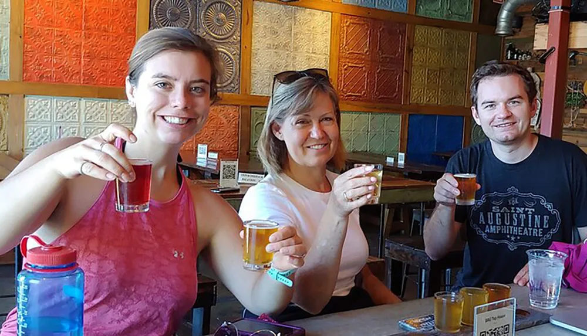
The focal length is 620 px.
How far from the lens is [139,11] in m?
6.67

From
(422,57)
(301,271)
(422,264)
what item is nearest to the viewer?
(301,271)

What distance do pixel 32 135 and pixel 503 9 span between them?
5.81 m

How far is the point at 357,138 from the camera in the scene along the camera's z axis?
8.42 m

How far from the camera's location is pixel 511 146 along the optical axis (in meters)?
2.63

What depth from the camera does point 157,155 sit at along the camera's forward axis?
1.76m

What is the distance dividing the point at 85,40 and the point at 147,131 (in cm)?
522

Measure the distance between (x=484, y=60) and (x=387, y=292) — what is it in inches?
299

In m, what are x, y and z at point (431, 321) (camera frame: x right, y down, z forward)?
(0.37, 0.41, 1.67)

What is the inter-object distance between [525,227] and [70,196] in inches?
72.1

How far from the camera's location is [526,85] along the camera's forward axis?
8.68 feet

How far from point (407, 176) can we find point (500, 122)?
151 inches

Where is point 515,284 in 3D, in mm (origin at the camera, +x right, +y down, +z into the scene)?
(782, 409, 2191)

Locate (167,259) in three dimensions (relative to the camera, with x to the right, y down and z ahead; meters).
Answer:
(-0.35, 0.25, 1.72)

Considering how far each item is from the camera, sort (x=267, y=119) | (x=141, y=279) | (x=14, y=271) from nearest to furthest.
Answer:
(x=141, y=279) < (x=267, y=119) < (x=14, y=271)

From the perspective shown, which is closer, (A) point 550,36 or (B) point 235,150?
(A) point 550,36

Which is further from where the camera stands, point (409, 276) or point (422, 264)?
point (409, 276)

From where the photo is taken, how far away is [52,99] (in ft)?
20.9

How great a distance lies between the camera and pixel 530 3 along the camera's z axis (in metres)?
7.64

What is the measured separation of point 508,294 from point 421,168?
473cm

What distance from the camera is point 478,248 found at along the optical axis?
8.68ft

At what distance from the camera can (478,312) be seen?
1.42 metres

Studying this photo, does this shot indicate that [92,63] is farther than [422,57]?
No
